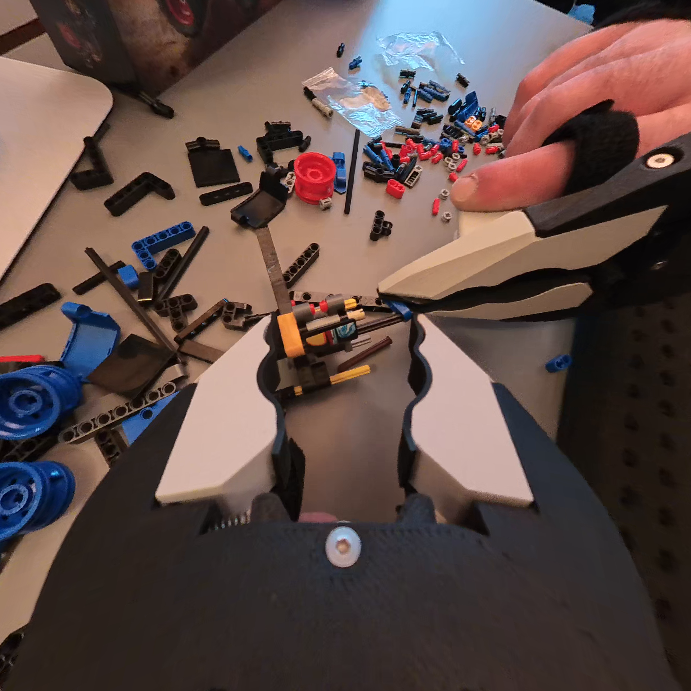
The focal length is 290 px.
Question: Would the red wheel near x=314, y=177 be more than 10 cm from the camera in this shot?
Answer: Yep

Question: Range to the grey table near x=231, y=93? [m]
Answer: I'd say 0.257 m.

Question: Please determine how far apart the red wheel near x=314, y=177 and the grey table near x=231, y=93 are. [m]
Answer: Around 0.129 m, point to point.

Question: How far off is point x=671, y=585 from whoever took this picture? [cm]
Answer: It's 14.6 cm away.

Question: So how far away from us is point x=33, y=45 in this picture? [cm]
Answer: It's 24.3 cm away.

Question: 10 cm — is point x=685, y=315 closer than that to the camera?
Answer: Nope

